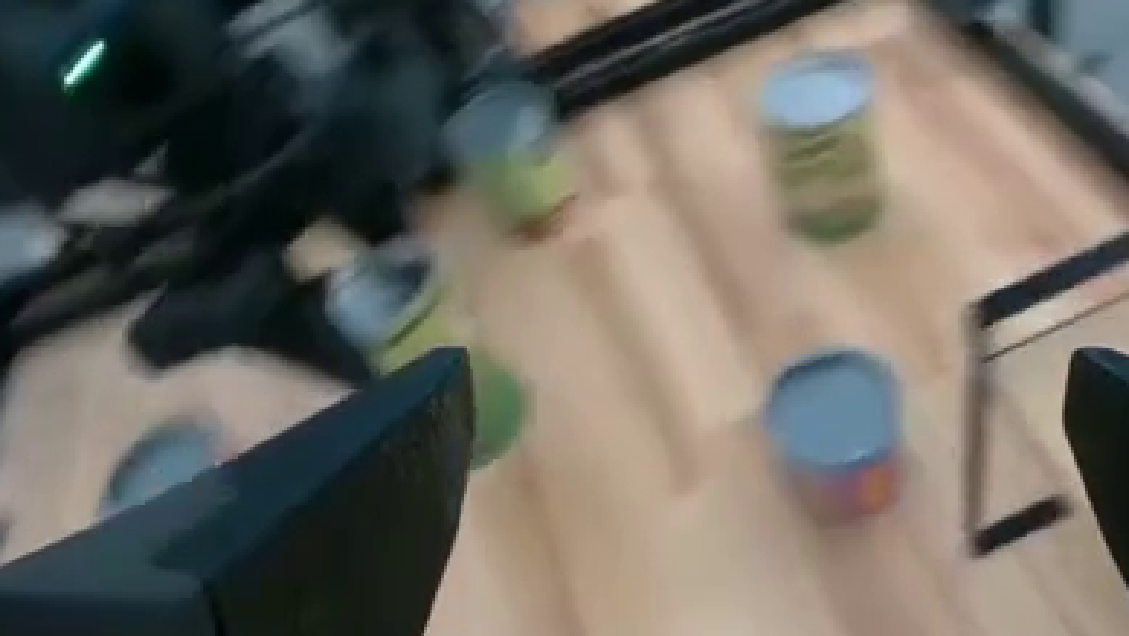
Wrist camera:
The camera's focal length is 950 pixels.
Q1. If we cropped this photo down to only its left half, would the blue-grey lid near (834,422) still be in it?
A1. no

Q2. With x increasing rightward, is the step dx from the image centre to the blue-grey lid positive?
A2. yes

